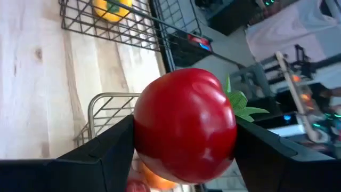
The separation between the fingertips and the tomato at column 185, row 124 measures 31 millimetres.
